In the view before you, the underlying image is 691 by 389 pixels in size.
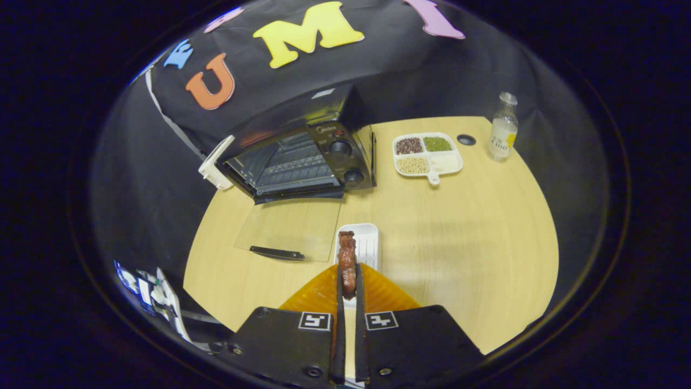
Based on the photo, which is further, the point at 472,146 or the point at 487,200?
the point at 472,146

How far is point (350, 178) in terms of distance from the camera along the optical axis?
311 mm

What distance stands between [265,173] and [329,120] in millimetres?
325

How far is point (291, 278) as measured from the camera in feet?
0.992

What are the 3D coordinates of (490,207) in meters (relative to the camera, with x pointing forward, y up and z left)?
(0.254, -0.021, -0.273)

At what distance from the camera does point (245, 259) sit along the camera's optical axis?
0.366m

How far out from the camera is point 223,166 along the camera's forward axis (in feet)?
1.069

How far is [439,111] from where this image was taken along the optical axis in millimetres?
514

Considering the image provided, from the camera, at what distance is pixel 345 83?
0.474m

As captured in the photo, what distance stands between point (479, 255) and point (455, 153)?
0.265 m

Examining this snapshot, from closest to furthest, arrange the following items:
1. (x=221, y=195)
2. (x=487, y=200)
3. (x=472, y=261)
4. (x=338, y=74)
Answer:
(x=472, y=261)
(x=487, y=200)
(x=338, y=74)
(x=221, y=195)

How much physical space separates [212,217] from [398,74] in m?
0.934

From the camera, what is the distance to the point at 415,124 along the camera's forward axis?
478mm

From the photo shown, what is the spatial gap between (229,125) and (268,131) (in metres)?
0.586

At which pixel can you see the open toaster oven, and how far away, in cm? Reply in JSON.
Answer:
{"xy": [302, 156], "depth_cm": 45.8}

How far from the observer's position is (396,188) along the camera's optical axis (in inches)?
13.93

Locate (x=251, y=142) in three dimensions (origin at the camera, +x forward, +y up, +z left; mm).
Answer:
(280, 123, 190)

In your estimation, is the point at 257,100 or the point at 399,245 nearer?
the point at 399,245

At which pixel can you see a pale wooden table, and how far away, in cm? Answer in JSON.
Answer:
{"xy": [459, 243], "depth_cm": 24.5}

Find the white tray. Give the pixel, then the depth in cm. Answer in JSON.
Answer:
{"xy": [368, 243], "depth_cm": 28.0}
